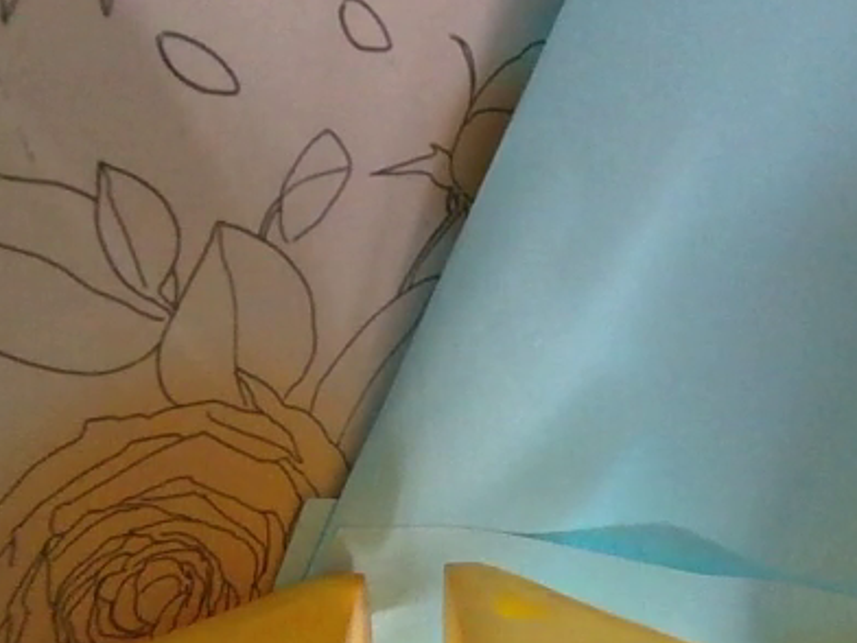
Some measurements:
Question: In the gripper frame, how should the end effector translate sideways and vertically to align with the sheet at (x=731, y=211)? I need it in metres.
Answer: right: 0.044 m; up: 0.033 m

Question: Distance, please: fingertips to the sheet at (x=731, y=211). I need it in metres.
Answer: ~0.066 m

